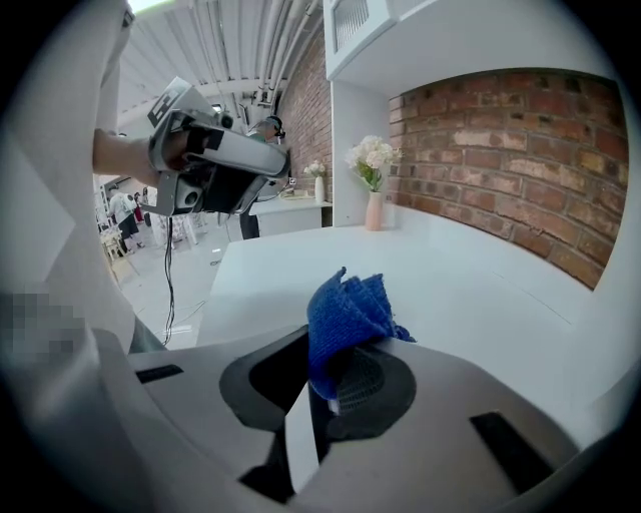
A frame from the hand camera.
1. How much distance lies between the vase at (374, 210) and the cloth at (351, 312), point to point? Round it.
48 centimeters
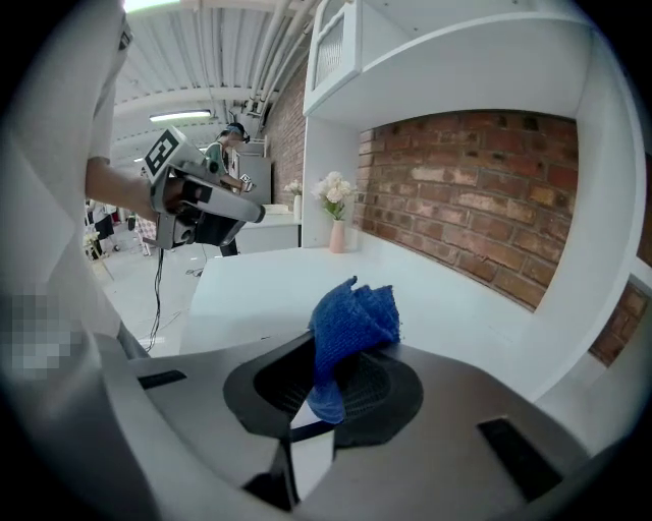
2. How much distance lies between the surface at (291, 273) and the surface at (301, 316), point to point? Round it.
18 centimeters
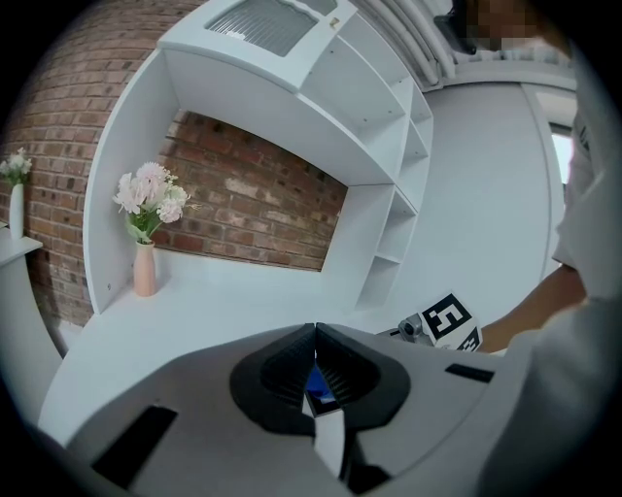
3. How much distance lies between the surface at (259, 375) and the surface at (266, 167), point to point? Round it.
61 centimeters
